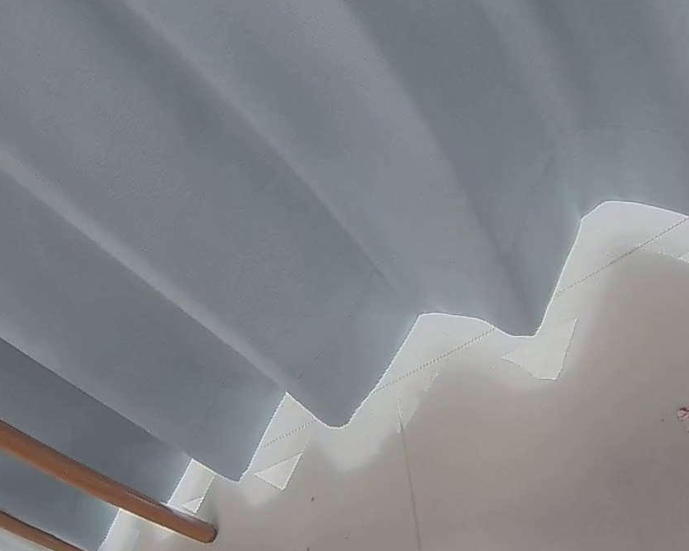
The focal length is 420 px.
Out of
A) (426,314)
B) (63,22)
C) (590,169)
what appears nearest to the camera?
(63,22)

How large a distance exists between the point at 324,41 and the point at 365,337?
26.9 centimetres

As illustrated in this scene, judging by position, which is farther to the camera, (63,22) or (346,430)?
(346,430)

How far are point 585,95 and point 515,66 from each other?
0.08 m

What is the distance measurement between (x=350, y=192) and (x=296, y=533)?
1.157 ft

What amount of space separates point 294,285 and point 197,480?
0.37 m

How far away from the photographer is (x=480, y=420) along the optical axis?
1.228 feet

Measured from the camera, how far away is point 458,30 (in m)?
0.29

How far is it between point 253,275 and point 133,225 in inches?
4.27

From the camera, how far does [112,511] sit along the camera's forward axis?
0.59 metres

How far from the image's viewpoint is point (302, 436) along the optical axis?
503 millimetres

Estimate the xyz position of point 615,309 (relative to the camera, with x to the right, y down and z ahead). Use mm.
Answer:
(244, 22, 351)

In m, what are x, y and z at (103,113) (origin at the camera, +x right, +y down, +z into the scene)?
(-0.175, -0.128, 0.283)

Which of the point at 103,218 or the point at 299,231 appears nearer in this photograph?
the point at 103,218

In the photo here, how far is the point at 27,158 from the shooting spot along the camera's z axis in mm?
260

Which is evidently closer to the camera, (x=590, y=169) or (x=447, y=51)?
(x=447, y=51)

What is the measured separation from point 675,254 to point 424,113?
0.27 m

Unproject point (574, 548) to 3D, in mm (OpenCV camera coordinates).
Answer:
(172, 184, 245)

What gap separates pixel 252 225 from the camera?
0.35m

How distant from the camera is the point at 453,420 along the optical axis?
0.39 metres

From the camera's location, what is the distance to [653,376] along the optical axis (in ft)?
0.95

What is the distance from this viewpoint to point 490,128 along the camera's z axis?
32.7 centimetres

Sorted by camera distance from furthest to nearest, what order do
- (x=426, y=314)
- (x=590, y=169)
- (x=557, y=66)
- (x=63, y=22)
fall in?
(x=426, y=314) → (x=590, y=169) → (x=557, y=66) → (x=63, y=22)
